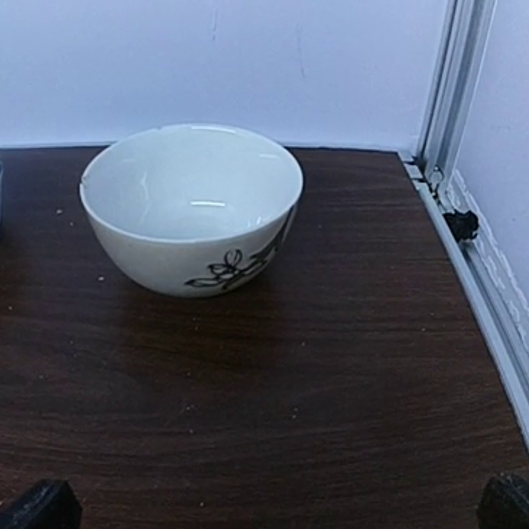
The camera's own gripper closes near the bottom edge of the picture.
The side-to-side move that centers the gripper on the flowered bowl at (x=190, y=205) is 5.3 cm left.
